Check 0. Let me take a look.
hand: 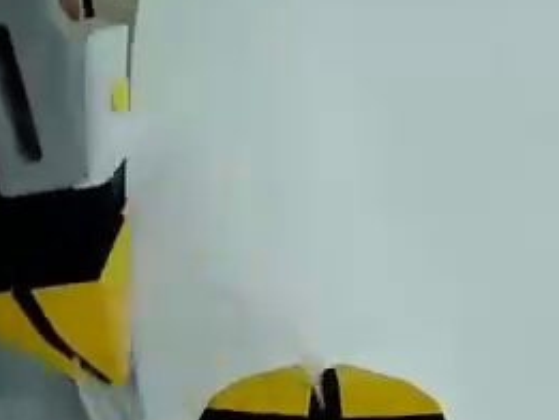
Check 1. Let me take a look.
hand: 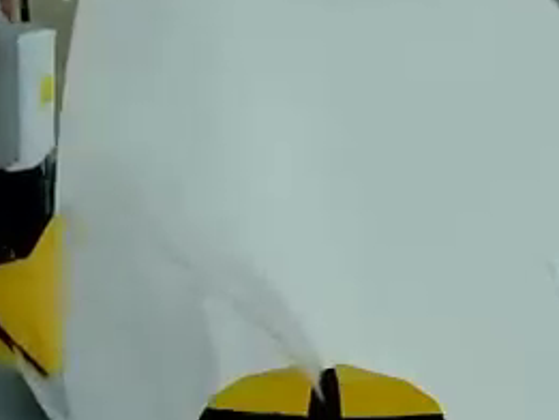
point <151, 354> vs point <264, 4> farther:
point <264, 4>
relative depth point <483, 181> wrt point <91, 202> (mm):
157
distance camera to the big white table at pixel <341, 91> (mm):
573
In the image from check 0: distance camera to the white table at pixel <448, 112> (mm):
527
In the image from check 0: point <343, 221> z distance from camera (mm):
436
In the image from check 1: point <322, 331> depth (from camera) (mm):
411
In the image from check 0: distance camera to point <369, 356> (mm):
379
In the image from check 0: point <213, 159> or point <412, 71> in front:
point <213, 159>
